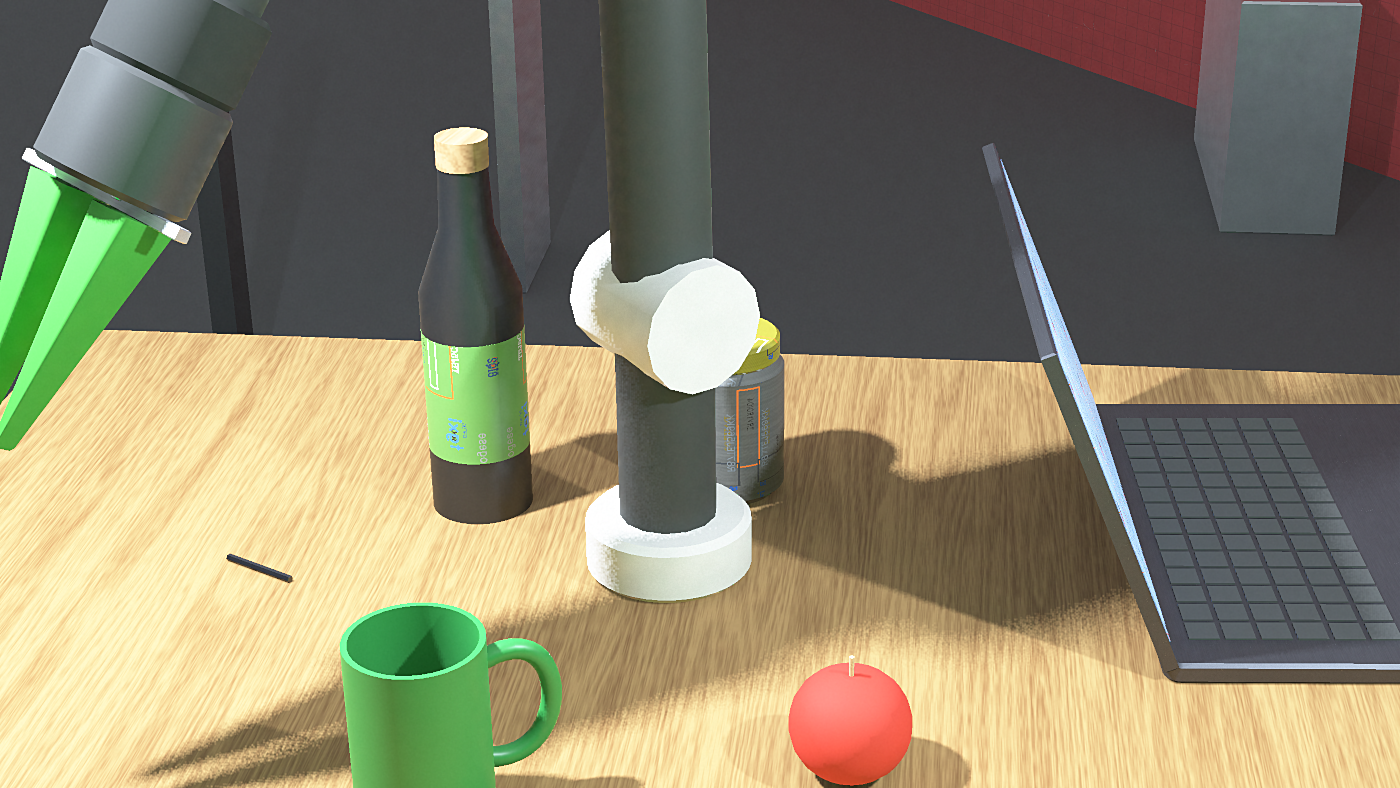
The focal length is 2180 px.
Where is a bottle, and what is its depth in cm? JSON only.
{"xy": [473, 347], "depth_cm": 124.2}
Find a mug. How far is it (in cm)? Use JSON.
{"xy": [435, 707], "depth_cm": 97.2}
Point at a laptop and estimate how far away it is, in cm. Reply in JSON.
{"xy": [1236, 514], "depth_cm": 126.4}
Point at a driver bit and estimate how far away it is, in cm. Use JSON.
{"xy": [259, 568], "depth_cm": 124.1}
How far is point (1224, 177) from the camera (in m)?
3.995
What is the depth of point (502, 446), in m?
1.274
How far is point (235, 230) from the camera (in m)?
3.312
